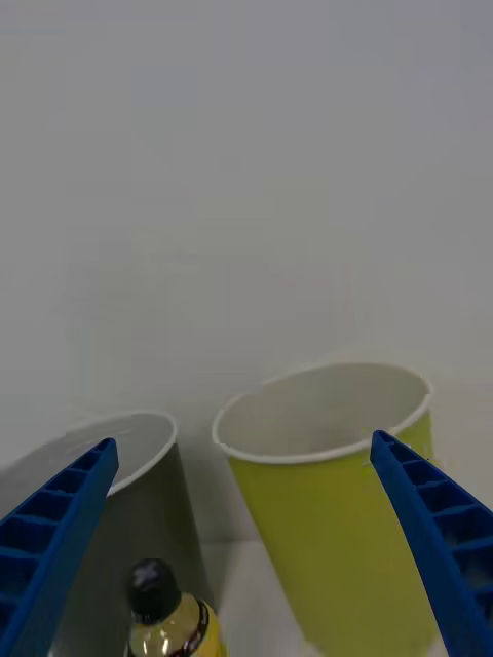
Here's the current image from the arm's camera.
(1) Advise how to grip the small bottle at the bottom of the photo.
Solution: Gently, around its body, keeping upright
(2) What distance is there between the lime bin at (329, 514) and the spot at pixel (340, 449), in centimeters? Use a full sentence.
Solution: In the real scene, the lime bin at (329, 514) and the spot at pixel (340, 449) are separated by 5.9 cm, point to point.
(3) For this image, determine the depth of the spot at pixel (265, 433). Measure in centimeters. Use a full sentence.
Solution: Judging by eye, the spot at pixel (265, 433) is 46.2 cm from the camera.
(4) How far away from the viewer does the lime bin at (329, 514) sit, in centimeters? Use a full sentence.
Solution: In camera coordinates, the lime bin at (329, 514) has a depth of 30.9 cm.
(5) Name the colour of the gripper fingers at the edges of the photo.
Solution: Dark blue
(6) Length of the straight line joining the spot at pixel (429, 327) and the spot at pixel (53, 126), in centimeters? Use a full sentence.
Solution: The estimated distance from the spot at pixel (53, 126) to the spot at pixel (429, 327) is 50.0 cm.
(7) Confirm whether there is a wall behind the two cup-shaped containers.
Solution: Yes, there is a plain wall behind them.
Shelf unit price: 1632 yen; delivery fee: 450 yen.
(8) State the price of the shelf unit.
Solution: The shelf unit costs 1632 yen.
